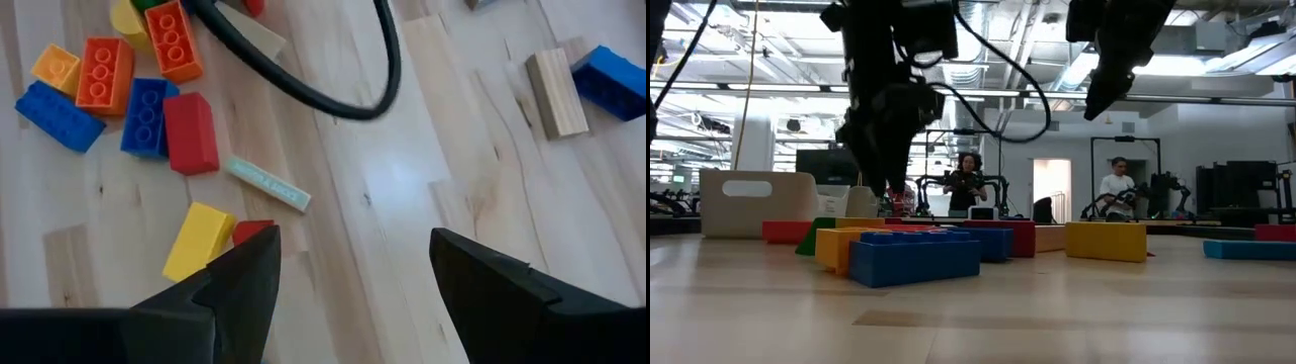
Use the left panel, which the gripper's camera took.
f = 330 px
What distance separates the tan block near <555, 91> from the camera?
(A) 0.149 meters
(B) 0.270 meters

B

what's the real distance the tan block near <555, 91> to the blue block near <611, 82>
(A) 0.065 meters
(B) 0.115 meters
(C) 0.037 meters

C

